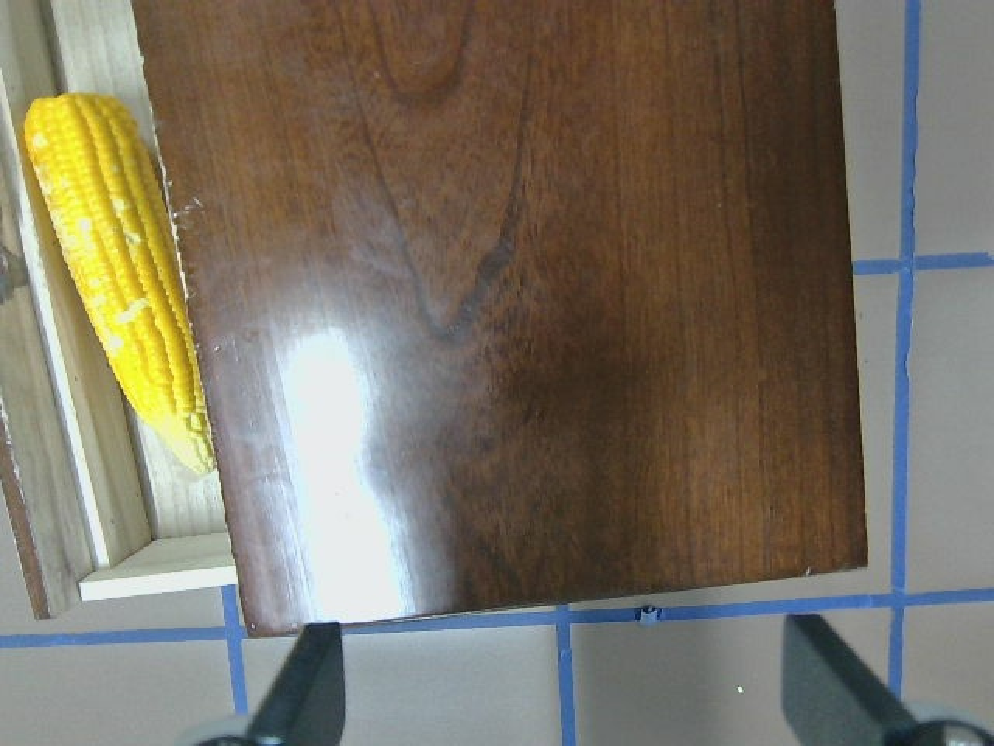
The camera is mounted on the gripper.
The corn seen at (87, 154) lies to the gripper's left.
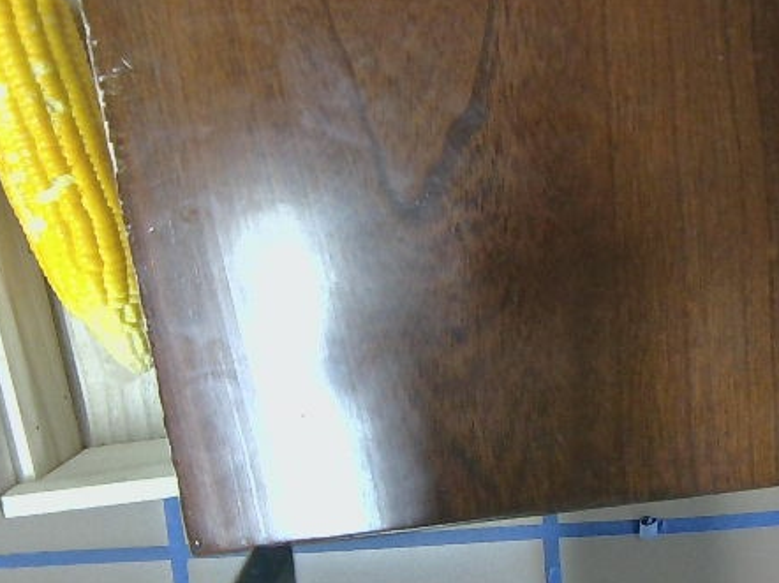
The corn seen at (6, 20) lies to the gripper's left.
